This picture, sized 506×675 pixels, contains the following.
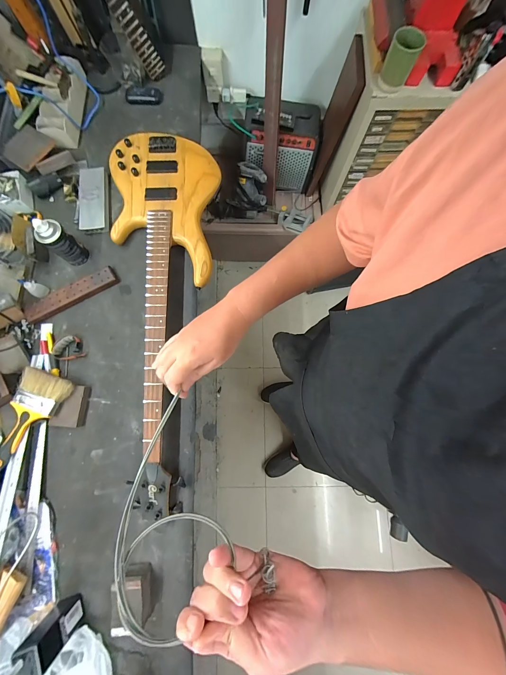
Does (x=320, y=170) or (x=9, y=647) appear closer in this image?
(x=9, y=647)

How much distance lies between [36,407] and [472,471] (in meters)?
0.80

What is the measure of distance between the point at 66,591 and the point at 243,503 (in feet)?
2.77

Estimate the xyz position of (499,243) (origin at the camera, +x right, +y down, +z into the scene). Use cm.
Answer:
(15.6, -5.9, 16.8)

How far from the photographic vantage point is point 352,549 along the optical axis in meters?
1.25

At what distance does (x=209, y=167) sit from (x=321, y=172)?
0.58 meters

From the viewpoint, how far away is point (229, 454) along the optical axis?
4.511ft

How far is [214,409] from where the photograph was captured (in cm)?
140.8

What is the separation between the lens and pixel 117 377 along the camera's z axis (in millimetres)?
698

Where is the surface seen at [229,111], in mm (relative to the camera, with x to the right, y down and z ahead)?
(-94, -907, 1064)

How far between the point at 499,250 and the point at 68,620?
938 mm

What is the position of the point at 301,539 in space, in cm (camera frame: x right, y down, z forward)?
(23.1, 97.2, 127.6)

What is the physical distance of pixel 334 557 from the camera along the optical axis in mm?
1240

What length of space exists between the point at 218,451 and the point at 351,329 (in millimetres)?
1284

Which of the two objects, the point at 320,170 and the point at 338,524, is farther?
the point at 338,524

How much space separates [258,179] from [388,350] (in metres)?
1.07

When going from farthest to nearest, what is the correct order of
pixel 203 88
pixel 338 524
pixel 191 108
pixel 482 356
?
pixel 338 524, pixel 203 88, pixel 191 108, pixel 482 356

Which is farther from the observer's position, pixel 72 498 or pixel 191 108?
pixel 191 108

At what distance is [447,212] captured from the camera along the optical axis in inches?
7.67

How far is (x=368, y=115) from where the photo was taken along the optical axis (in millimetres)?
770

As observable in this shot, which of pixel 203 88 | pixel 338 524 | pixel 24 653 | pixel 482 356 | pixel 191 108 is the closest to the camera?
pixel 482 356

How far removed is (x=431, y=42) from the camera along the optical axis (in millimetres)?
679

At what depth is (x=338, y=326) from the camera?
0.29 meters
